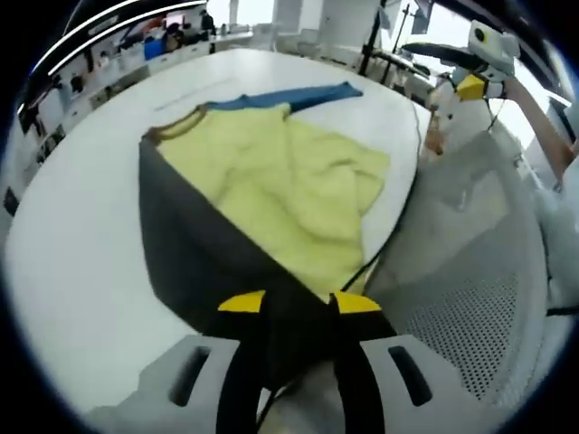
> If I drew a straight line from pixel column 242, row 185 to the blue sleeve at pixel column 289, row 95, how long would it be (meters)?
0.304 meters.
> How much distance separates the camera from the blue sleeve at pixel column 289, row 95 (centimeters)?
39.8 centimeters.
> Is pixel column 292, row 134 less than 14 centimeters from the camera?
No.
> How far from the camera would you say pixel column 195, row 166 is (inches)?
9.3 inches.
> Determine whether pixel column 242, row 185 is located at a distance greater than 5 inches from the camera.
Yes.
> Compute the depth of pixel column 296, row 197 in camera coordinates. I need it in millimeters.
220 millimeters.
